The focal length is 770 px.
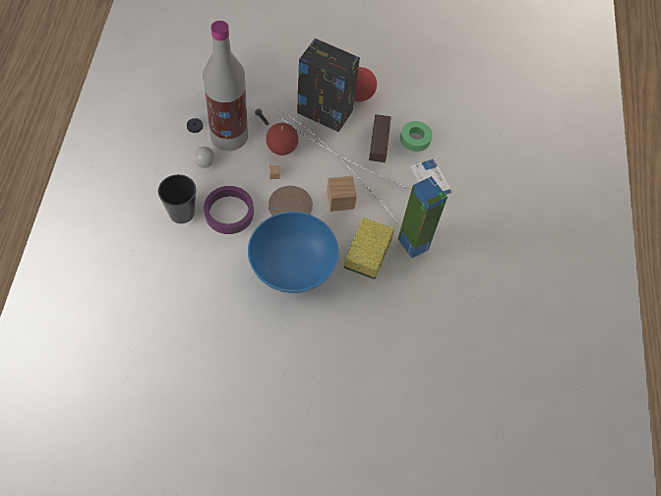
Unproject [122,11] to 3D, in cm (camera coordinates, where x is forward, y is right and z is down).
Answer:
(170.0, -46.6, -53.0)

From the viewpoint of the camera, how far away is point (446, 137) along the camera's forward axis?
1.58 m

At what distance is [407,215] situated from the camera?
136.9 centimetres

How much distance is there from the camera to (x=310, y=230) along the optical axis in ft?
4.68

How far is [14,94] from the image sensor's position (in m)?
2.58

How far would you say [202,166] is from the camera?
148.8 centimetres

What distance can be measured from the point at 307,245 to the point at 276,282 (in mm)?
99

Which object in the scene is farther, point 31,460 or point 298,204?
point 298,204

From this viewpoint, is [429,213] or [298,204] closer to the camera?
[429,213]

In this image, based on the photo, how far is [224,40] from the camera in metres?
1.30

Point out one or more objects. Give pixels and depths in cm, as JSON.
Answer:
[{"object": "bowl", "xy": [293, 252], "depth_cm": 142.6}, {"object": "block", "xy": [341, 193], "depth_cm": 144.4}, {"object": "ball", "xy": [204, 156], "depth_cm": 147.5}]

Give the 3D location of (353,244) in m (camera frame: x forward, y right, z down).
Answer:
(1.403, 0.042, -0.006)

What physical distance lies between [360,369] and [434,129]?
551mm

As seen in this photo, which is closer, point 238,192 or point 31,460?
point 31,460

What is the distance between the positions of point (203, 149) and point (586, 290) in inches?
30.39

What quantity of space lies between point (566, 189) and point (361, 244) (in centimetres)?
44.7

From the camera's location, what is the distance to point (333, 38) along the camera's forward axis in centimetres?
169.7

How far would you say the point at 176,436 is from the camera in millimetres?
1251
